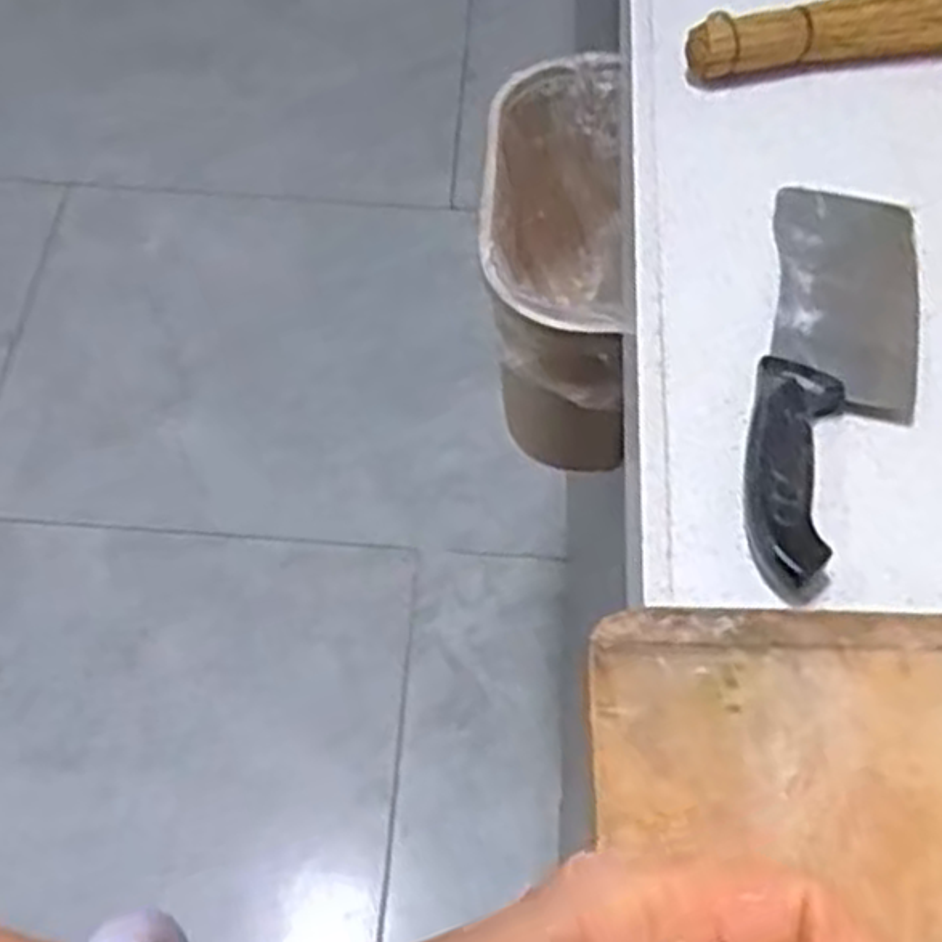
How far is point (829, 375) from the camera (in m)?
0.58
